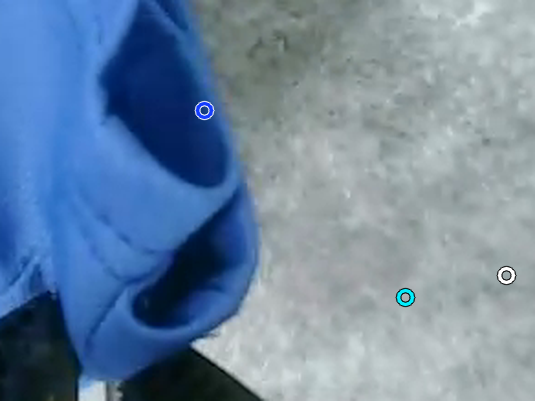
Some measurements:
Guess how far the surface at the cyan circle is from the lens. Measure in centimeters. 15.2
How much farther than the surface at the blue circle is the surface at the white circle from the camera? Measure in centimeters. 2.8
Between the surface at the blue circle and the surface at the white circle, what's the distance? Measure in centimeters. 6.3
